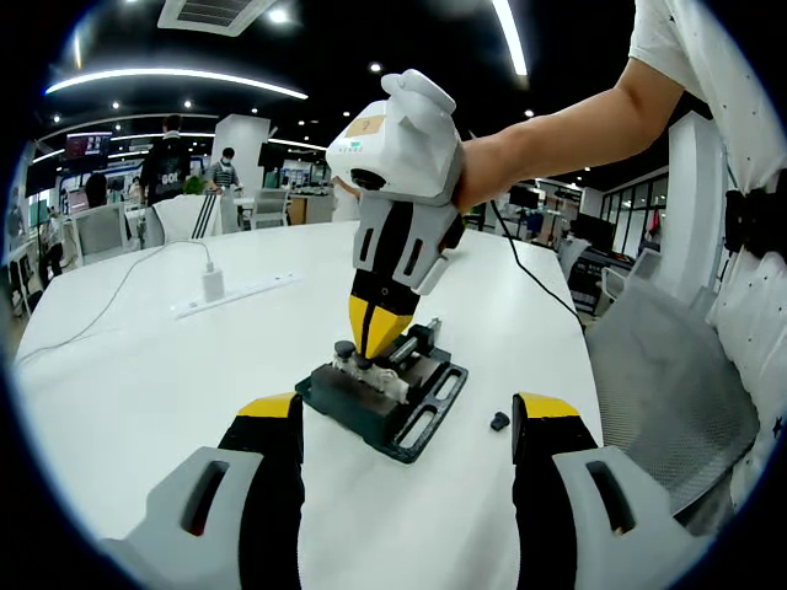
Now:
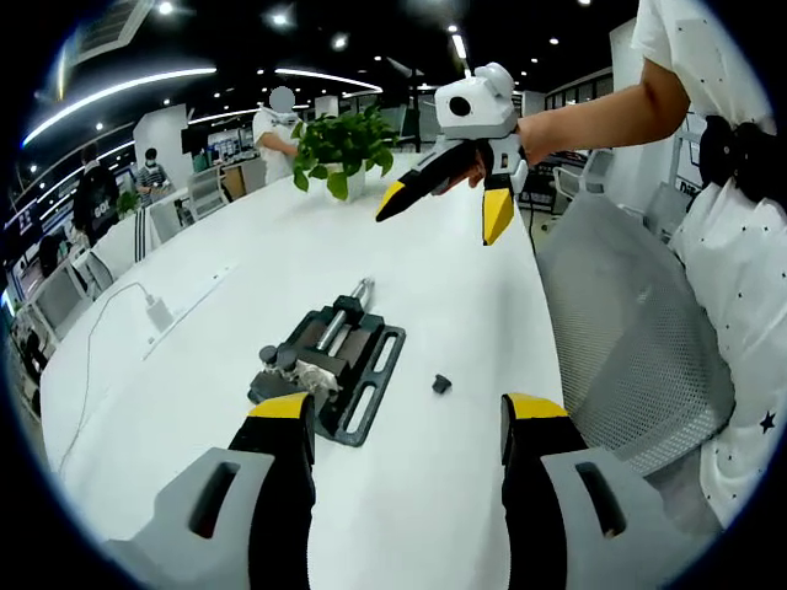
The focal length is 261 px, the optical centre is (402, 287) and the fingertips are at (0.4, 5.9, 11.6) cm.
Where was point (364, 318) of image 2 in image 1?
[434, 351]
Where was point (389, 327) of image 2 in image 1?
[454, 365]
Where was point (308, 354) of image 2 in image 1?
[381, 363]
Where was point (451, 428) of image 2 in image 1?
[503, 462]
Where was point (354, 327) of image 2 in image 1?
[424, 355]
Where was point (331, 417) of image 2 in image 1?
[391, 426]
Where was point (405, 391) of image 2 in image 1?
[461, 423]
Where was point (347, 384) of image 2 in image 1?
[412, 400]
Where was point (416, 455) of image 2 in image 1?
[466, 480]
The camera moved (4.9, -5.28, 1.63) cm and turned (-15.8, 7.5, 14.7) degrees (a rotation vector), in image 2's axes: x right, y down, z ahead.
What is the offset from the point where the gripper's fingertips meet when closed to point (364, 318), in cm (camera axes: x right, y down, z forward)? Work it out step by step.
Same point in image 1: (434, 351)
Lens distortion: small
With the camera's turn undone = (434, 351) rotated by (15.8, -7.5, -14.7) degrees = (405, 273)
Disparity in y = 273 - 318 = -45 px
Pixels from centre = 273 - 287 = -14 px
Depth = (focal length · move down - pixels from centre · move ahead) / disparity = (261 · (-5.28) - (-14) · 1.63) / (-45) = (-1378.08 - (-22.82)) / (-45) = -1355.26 / (-45) = 30.1 cm
Right of the camera ≈ -4.5 cm
Down from the camera ≈ 3.8 cm
From the fingertips = (right, down, depth) - fingertips = (-4.5, 3.8, 30.1) - (0.4, 5.9, 11.6) = (-4.9, -2.1, 18.5) cm
If I closed now, would that point be between the fingertips? no
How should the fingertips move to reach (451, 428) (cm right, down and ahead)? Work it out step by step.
Same point in image 1: (503, 462)
Lens distortion: too large to triangulate
Depth by eye ≈ 20.9 cm
Right of the camera ≈ 4.5 cm
Down from the camera ≈ 12.9 cm
From the fingertips = (right, down, depth) - fingertips = (4.5, 12.9, 20.9) - (0.4, 5.9, 11.6) = (4.1, 7.0, 9.3) cm
If I closed now, would that point be between the fingertips? no
